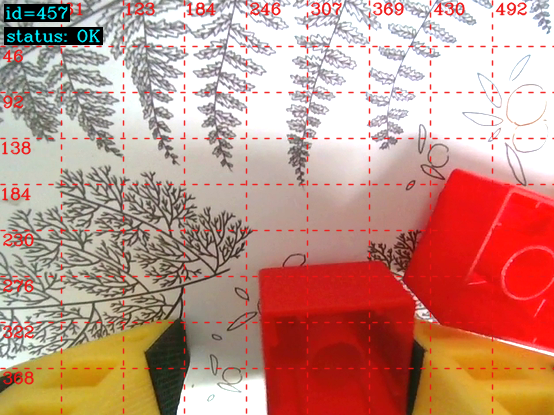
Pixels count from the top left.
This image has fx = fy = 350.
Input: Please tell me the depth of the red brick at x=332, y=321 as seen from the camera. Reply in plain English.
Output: Roughly 6.8 cm from the viewpoint.
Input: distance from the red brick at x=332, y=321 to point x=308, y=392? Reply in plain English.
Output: My estimate is 1.7 cm.
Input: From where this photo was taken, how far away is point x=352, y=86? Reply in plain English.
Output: It's roughly 8.0 cm from the lens.
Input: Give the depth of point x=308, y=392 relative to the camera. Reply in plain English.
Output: The camera is 7.1 cm from point x=308, y=392.
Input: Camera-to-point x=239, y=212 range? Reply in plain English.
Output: I'd estimate 8.5 cm.
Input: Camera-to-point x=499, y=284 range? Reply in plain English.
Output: It's 7.4 cm away.
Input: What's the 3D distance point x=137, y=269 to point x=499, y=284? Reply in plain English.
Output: Just about 8.5 cm.
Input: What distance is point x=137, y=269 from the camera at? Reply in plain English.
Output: That's 8.7 cm.
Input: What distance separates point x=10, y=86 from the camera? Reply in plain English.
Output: It's about 7.3 cm away.
